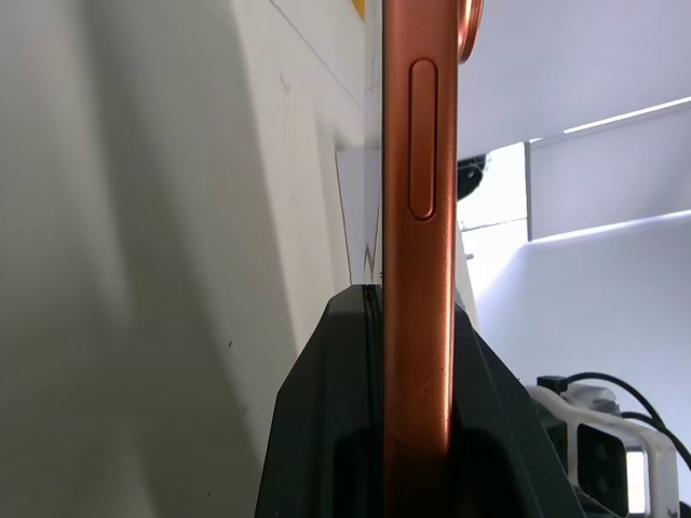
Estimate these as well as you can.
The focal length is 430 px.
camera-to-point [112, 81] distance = 0.105 m
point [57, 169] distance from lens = 0.087 m
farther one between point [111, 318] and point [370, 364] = Point [111, 318]
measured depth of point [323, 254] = 0.208 m
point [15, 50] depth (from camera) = 0.083 m
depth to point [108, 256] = 0.094 m
